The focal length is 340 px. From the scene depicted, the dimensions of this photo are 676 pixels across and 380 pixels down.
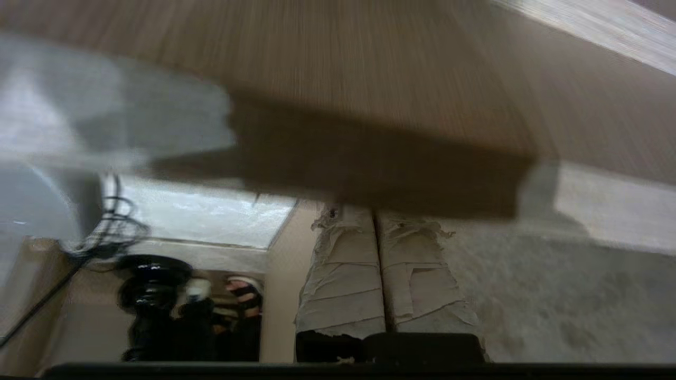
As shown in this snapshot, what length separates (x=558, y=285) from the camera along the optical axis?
1.228 ft

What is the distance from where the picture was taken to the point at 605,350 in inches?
12.67

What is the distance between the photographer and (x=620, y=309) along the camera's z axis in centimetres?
31.7

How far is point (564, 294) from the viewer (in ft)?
1.201

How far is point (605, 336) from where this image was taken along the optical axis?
0.325m

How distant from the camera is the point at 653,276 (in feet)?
0.987

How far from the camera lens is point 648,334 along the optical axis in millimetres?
295

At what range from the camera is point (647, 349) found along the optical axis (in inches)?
11.58

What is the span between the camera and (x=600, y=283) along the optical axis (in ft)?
1.111
